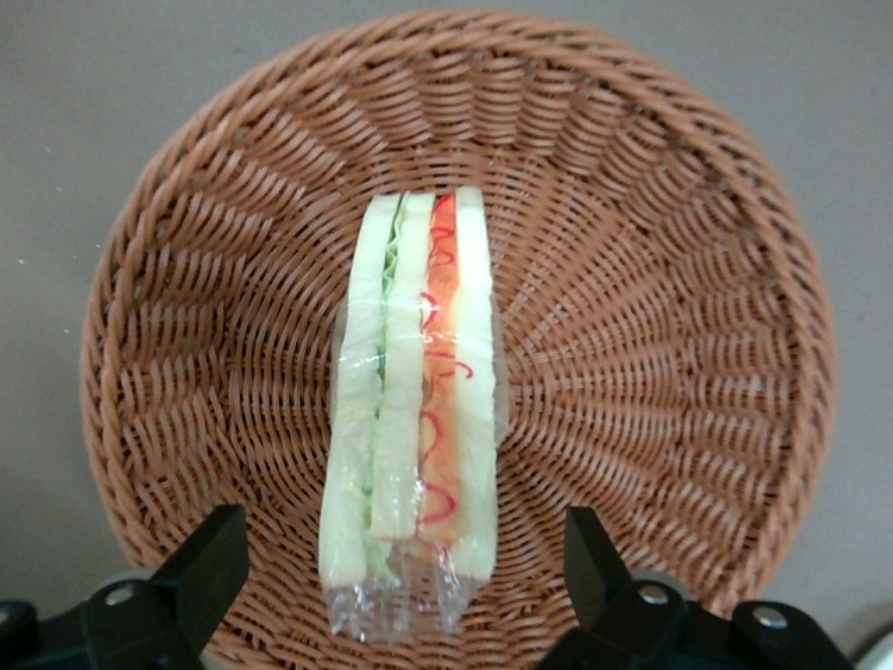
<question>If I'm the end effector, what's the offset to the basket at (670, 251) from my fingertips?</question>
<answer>110mm to the right, 79mm up and 90mm forward, gripper frame.</answer>
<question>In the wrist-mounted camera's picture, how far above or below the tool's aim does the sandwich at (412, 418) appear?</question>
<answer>That's 30mm up, gripper frame.</answer>
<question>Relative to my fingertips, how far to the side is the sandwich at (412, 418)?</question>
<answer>It's 1mm to the right.</answer>
